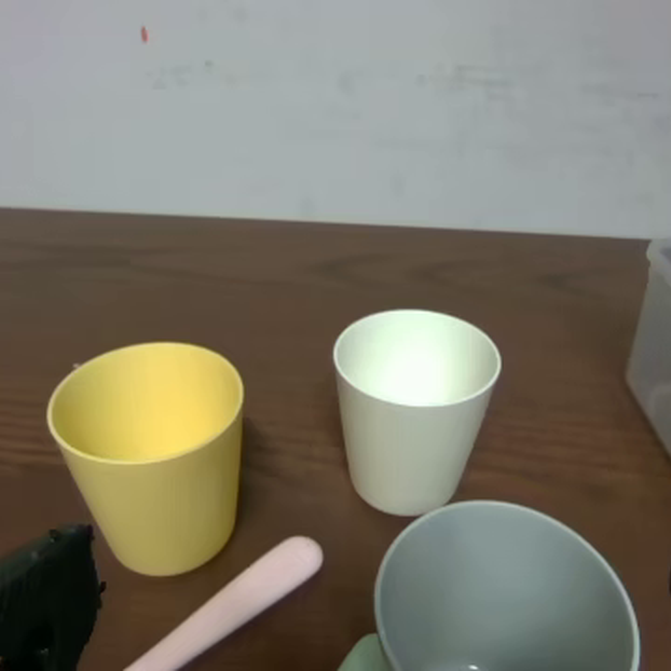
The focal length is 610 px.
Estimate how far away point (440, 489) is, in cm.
29.7
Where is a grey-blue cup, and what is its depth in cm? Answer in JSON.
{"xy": [500, 595], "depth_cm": 21.9}
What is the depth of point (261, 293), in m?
0.486
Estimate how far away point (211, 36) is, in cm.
50.5
